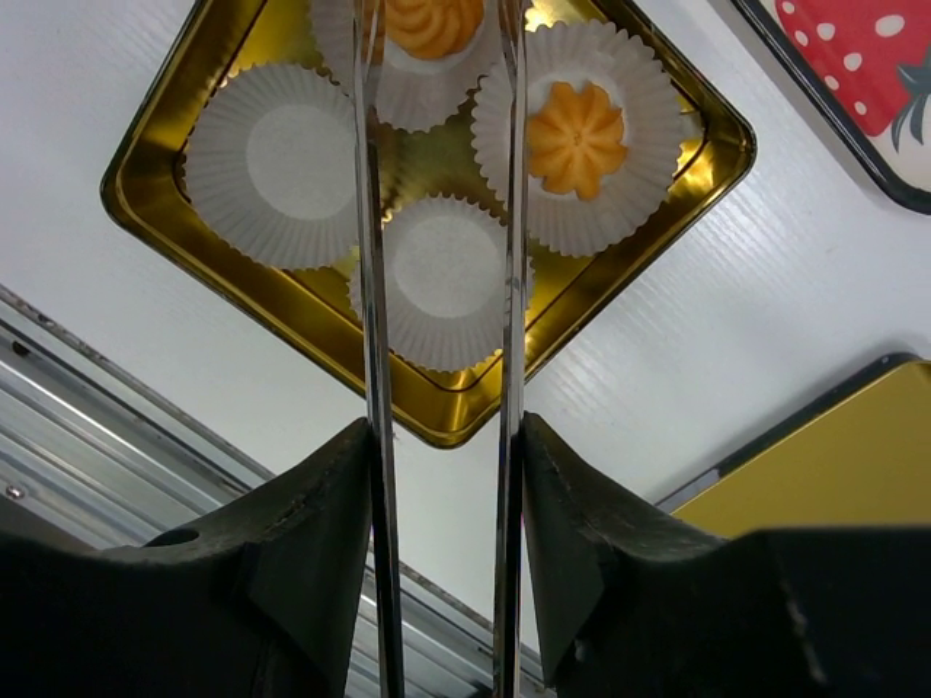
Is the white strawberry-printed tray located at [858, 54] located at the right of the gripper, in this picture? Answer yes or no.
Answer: yes
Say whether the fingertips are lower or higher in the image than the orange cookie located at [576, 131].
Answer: lower
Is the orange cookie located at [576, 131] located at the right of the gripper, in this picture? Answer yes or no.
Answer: yes
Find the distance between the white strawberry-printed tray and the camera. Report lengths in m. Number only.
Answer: 0.217
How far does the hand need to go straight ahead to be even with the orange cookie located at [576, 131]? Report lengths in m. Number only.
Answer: 0.128
